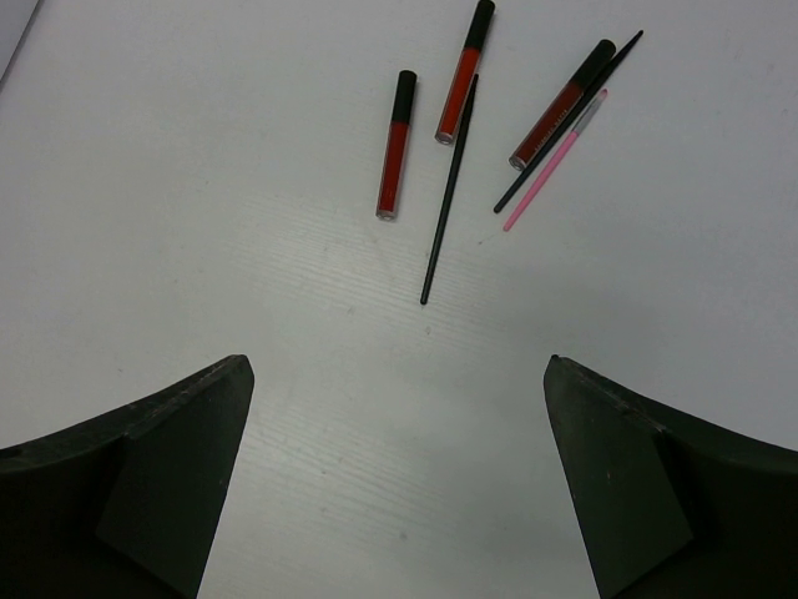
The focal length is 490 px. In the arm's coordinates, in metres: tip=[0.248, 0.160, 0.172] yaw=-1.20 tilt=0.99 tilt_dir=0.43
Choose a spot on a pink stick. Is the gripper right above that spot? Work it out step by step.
Pink stick: pixel (555, 164)
Going straight down, the gripper lands at: (426, 365)
Error right in the image ≈ 0.088 m
Error up in the image ≈ 0.131 m
Image right, in the arm's axes = (cos(yaw), sin(yaw)) = (cos(-1.20), sin(-1.20)) = (0.362, -0.932)
Image up, in the arm's axes = (-sin(yaw), cos(yaw)) = (0.932, 0.362)
Move = error right × image right + error up × image up = 0.088 × (0.362, -0.932) + 0.131 × (0.932, 0.362) = (0.154, -0.035) m
Target = tip + move = (0.248, 0.160) + (0.154, -0.035) = (0.402, 0.125) m
Length of the move = √(0.154² + (-0.035)²) = 0.158 m
Lined up (within 0.02 m)? 0.158 ≥ 0.02, so no
